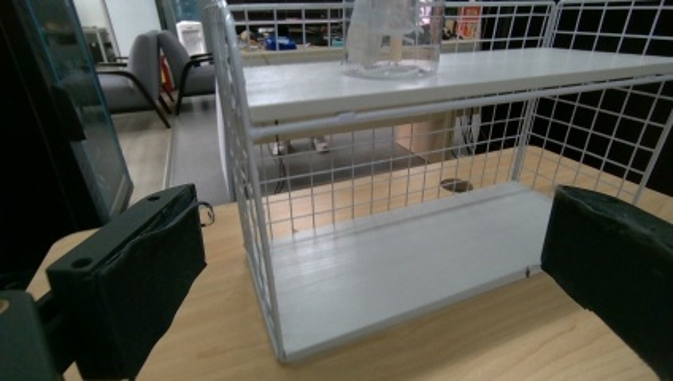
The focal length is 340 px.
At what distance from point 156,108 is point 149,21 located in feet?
6.300

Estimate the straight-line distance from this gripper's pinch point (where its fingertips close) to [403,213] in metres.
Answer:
0.336

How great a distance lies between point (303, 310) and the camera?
30.1cm

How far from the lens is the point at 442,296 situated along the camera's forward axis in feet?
1.027

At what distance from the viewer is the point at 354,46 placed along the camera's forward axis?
24.3 centimetres

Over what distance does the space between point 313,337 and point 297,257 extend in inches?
4.03

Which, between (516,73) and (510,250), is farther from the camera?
(510,250)

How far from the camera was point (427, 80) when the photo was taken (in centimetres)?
23.2

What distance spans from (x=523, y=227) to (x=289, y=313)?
0.956 feet

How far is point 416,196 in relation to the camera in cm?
50.6

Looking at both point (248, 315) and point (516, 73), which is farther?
point (248, 315)

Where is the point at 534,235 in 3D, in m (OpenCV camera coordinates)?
(0.228, 0.053, 0.391)

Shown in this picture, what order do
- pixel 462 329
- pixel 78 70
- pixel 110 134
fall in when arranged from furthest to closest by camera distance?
1. pixel 110 134
2. pixel 78 70
3. pixel 462 329

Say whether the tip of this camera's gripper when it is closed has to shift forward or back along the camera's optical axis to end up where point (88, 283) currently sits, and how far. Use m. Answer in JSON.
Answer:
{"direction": "back", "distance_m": 0.057}

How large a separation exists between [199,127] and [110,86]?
0.734m

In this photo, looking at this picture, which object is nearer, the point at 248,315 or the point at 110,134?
the point at 248,315

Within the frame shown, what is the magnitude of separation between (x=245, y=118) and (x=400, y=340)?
0.222 meters

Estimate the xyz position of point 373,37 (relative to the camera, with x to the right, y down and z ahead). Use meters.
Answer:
(0.026, -0.102, 0.229)

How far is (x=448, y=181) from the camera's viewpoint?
0.542 m

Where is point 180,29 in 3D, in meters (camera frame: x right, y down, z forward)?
(-1.842, -1.911, 4.062)

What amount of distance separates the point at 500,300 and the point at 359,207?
21.5cm

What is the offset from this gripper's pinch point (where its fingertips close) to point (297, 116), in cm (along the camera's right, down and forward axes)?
(-3.1, -4.7, 7.8)

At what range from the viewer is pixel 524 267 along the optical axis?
1.126 ft

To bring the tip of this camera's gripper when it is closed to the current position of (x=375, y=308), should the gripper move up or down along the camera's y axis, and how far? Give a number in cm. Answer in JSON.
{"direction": "down", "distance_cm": 9.8}

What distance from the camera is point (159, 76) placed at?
10.653 feet

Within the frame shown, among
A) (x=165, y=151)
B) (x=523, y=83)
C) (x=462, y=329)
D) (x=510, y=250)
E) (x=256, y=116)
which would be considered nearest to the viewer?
(x=256, y=116)

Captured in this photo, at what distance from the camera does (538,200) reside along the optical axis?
461mm
